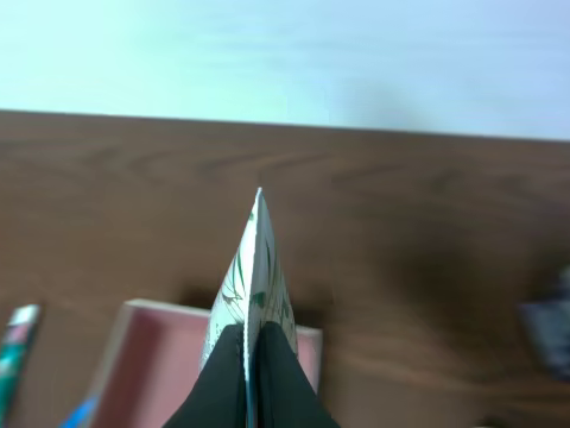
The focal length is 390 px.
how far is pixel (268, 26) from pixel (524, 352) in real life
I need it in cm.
Just about 45.9 centimeters.
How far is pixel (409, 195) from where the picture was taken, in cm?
52.7 centimeters or so.
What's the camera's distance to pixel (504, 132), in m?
Close to 0.555 meters.
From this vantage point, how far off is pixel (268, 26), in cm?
Looks like 47.0 centimeters.
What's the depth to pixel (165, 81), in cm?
Its depth is about 57.6 centimeters.
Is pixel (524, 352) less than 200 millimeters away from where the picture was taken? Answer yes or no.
No
